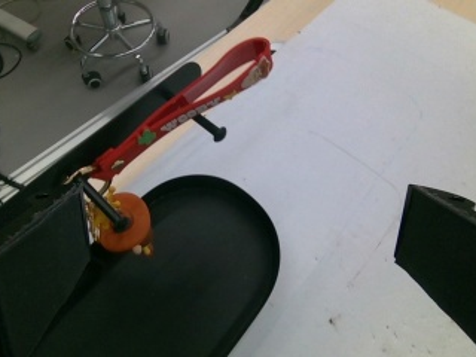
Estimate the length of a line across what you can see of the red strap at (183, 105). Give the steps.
True span ≈ 10.4 cm
Opposite edges: (91, 167), (270, 48)
Span in pixels = √((270 − 91)² + (167 − 48)²) = 215 px
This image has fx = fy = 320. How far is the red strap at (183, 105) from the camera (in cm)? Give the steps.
Depth = focal length × true span / span in pixels = 320 × 10.4 / 215 = 15.5 cm
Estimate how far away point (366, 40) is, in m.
0.459
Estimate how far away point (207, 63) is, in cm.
46.0
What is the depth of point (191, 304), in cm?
30.3
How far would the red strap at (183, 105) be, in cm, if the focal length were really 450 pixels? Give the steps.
Depth = focal length × true span / span in pixels = 450 × 10.4 / 215 = 21.8 cm
